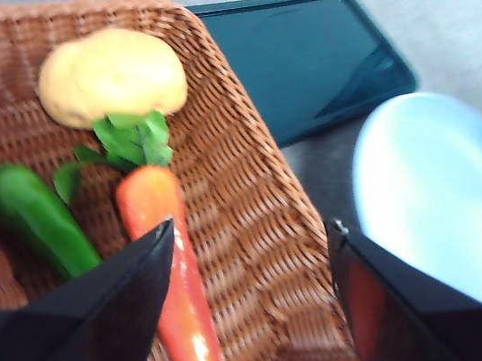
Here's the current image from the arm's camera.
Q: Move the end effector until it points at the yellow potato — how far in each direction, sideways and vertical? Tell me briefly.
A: Slide 3.4 inches to the left and 1.2 inches up.
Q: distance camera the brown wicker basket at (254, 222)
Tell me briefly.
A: The depth is 10.8 inches.
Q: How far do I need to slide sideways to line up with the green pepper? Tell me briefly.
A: Roughly 5.0 inches to the left for the green pepper.
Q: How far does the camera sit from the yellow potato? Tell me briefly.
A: It's 9.7 inches away.
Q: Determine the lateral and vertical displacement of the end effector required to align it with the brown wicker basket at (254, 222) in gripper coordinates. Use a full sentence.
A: The gripper should go 0.1 inches to the right and 2.8 inches down.
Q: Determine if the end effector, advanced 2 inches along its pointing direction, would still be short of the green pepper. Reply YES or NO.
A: YES
